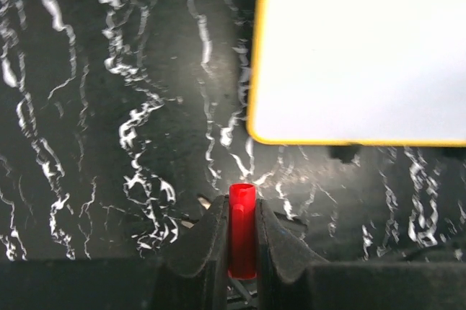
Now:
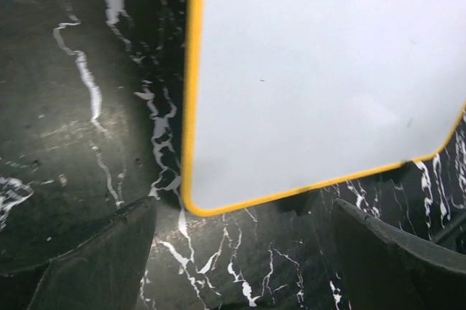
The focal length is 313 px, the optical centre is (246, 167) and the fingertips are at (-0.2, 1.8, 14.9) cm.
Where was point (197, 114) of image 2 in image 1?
[260, 68]
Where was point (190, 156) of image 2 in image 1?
[254, 95]
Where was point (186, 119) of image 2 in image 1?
[252, 70]
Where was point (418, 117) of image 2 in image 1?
out of view
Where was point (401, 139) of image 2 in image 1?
out of view
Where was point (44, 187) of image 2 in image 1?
[169, 102]
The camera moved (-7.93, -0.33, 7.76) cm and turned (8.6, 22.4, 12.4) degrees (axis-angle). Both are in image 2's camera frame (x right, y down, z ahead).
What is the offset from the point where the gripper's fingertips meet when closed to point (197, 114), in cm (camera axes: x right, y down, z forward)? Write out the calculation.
Match in image 1: (260, 68)
Lens distortion: small
Corrected for the turn = (260, 68) rotated by (-8.6, -22.4, -12.4) degrees = (118, 126)
Shift in x = 118 - 197 = -79 px
Pixels from centre = 118 - 246 = -128 px
Depth = (focal length × move right - pixels from centre × move ahead) / shift = (313 × (-7.93) - (-128) × 7.76) / (-79) = (-2482.09 - (-993.28)) / (-79) = -1488.81 / (-79) = 18.8 cm
Right of the camera = (x - centre x) × depth / focal length = (197 - 246) × 18.8 / 313 = -2.9 cm
Down from the camera = (y - centre y) × depth / focal length = (114 - 167) × 18.8 / 313 = -3.2 cm
Offset = (right, down, depth) - fingertips = (-2.9, -3.2, 18.8) - (-0.2, 1.8, 14.9) = (-2.7, -5.0, 3.9) cm
Between the fingers? no
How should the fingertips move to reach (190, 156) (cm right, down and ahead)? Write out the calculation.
Match in image 1: (254, 95)
Lens distortion: small
Corrected for the turn = (254, 95) rotated by (-8.6, -22.4, -12.4) degrees = (116, 154)
Shift in x = 116 - 190 = -74 px
Pixels from centre = 116 - 246 = -130 px
Depth = (focal length × move right - pixels from centre × move ahead) / shift = (313 × (-7.93) - (-130) × 7.76) / (-74) = (-2482.09 - (-1008.8)) / (-74) = -1473.29 / (-74) = 19.9 cm
Right of the camera = (x - centre x) × depth / focal length = (190 - 246) × 19.9 / 313 = -3.6 cm
Down from the camera = (y - centre y) × depth / focal length = (156 - 167) × 19.9 / 313 = -0.7 cm
Offset = (right, down, depth) - fingertips = (-3.6, -0.7, 19.9) - (-0.2, 1.8, 14.9) = (-3.4, -2.5, 5.0) cm
Between the fingers? no
